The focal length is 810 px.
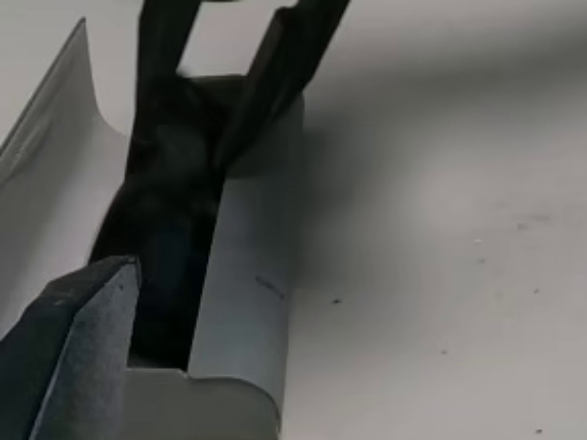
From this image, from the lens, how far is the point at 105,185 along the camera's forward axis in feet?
1.002

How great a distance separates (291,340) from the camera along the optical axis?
231 mm

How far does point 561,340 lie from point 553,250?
3.7 centimetres

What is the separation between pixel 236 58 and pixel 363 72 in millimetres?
64

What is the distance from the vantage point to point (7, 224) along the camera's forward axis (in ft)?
0.753

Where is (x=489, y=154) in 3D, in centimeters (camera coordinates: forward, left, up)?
(29.2, -7.2, 2.4)

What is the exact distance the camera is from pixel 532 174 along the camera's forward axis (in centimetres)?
28.0

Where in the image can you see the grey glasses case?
(168, 295)

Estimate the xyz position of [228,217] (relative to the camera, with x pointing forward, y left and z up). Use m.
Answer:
(0.238, 0.019, 0.001)

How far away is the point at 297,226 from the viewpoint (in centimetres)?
27.3

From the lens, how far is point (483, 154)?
29.3 centimetres

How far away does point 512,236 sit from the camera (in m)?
0.256

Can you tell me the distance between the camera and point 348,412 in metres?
0.209

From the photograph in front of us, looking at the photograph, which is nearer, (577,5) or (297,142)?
(297,142)

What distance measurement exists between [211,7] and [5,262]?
0.787 feet

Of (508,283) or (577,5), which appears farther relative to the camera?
(577,5)

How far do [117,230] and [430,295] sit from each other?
0.312ft

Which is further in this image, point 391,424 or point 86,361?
point 391,424
